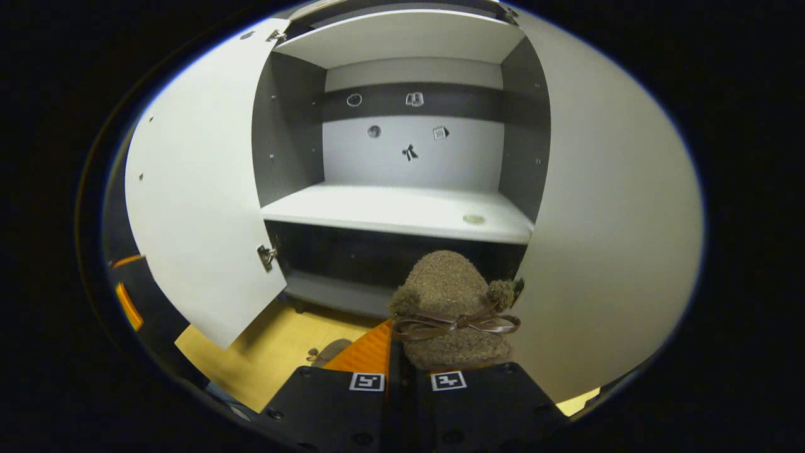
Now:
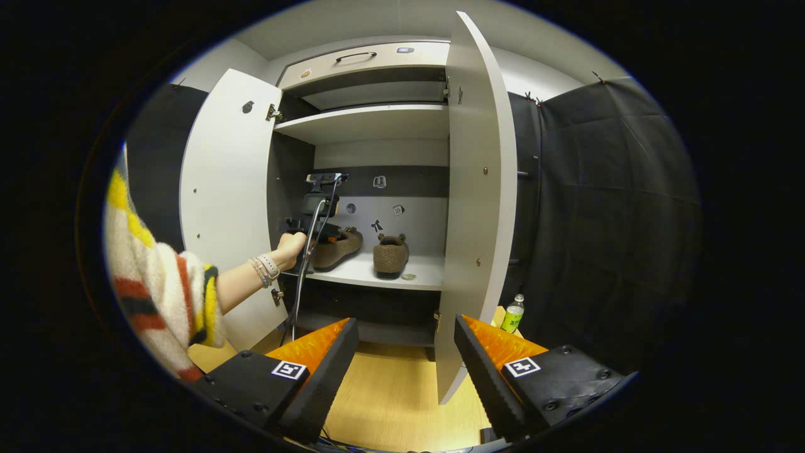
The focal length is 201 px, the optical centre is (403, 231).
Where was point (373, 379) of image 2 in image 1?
hidden
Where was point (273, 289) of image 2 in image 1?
[260, 247]
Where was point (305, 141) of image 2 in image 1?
[314, 64]
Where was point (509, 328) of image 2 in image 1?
hidden
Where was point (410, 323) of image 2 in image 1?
hidden
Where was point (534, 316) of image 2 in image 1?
hidden
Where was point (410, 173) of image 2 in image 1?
[456, 91]
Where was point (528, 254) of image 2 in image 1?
hidden
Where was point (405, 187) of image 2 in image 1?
[450, 106]
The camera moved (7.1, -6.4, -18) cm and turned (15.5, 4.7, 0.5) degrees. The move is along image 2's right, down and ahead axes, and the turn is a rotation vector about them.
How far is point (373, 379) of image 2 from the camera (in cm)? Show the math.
In image 1: hidden, so can't triangulate
Estimated depth ≈ 40.6 cm
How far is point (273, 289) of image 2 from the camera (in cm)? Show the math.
In image 1: (260, 247)
Lens distortion: too large to triangulate
Estimated depth ≈ 45.3 cm
